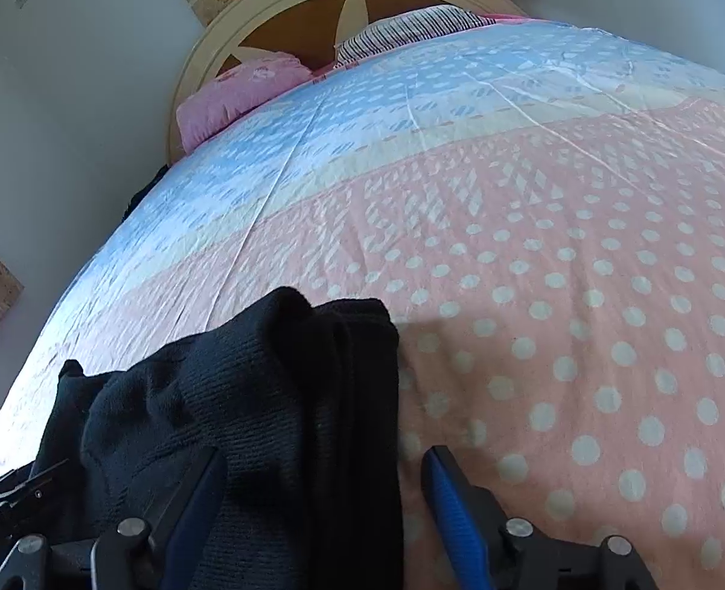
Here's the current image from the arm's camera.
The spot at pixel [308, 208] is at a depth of 0.338 m.
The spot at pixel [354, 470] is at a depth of 0.107 m.
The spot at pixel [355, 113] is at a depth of 0.545 m.
